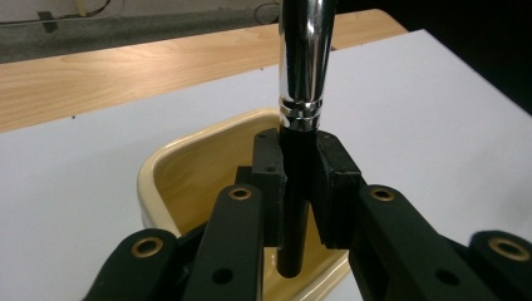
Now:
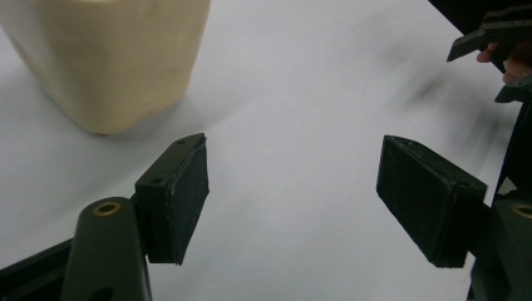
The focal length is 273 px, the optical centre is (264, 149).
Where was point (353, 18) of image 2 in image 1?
[455, 156]
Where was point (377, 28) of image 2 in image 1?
[483, 167]
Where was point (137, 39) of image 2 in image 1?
out of view
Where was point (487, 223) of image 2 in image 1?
on the gripper
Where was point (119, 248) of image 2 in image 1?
on the gripper
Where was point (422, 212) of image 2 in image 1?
on the gripper
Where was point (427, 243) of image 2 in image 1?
on the gripper
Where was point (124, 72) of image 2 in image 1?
out of view
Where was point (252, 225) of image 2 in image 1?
out of view
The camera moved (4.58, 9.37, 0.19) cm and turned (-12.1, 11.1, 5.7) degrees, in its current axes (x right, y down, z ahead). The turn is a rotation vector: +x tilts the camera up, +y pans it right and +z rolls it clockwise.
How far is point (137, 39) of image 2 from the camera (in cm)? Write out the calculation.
Same point in image 1: out of view, so can't triangulate
Depth: about 12.0 cm
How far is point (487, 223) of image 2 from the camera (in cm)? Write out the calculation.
Same point in image 1: it moves with the camera, so can't triangulate
Depth: about 6.7 cm
